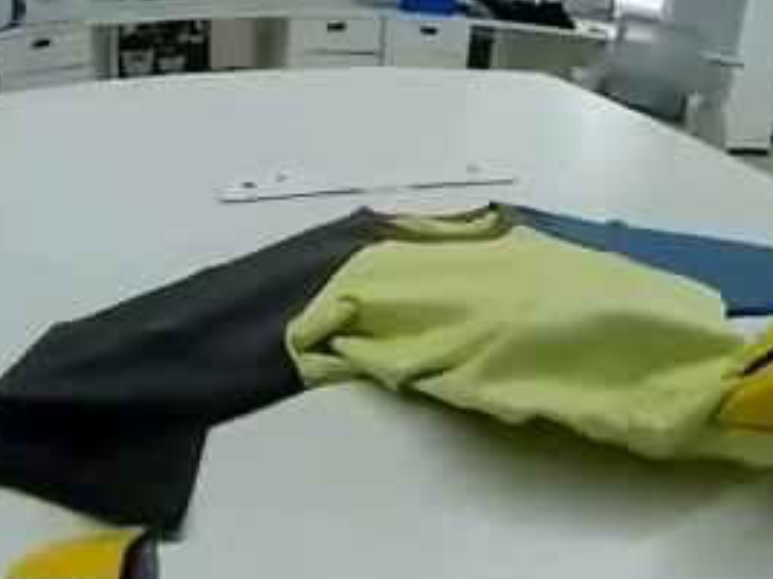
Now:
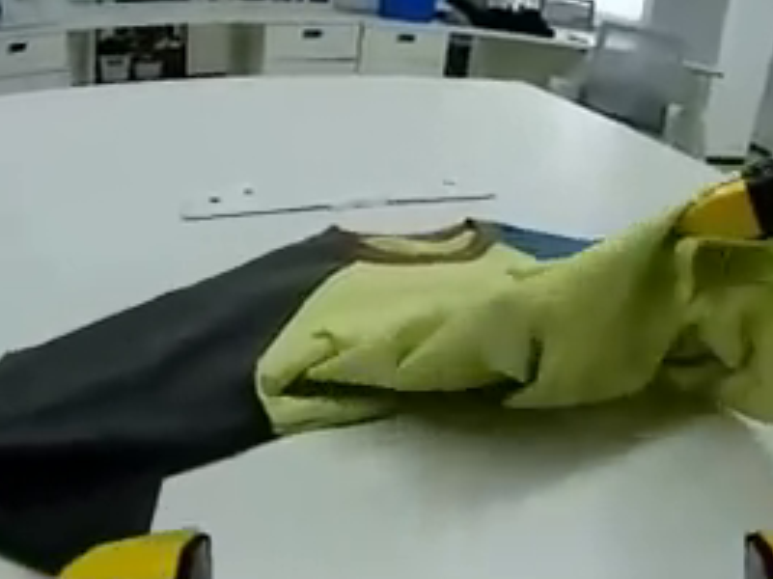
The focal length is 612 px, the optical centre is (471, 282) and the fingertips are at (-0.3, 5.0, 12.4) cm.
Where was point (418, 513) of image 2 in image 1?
[448, 479]
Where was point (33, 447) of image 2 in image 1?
[84, 400]
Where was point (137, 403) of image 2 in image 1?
[180, 365]
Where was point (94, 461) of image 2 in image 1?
[141, 415]
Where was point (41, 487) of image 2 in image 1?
[91, 439]
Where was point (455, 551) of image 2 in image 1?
[487, 522]
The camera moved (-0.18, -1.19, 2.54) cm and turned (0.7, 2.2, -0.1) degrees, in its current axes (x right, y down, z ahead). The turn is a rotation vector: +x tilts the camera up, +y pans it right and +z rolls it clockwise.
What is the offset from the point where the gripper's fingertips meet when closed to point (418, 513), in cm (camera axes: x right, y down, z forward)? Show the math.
Match in image 1: (448, 479)
Lens distortion: too large to triangulate
Estimated depth ≈ 24.1 cm
Right of the camera ≈ -2.2 cm
Down from the camera ≈ 9.6 cm
Offset = (right, down, depth) − fingertips = (-2.2, 9.6, 24.1) − (-0.3, 5.0, 12.4) = (-1.9, 4.6, 11.7) cm
Would the fingertips close on that exact spot? no
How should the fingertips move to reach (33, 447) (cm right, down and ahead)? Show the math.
Match in image 1: (84, 400)
Lens distortion: too large to triangulate
Estimated depth ≈ 20.0 cm
Right of the camera ≈ -18.3 cm
Down from the camera ≈ 6.9 cm
Offset = (right, down, depth) − fingertips = (-18.3, 6.9, 20.0) − (-0.3, 5.0, 12.4) = (-18.0, 1.9, 7.6) cm
Would the fingertips close on that exact spot? no
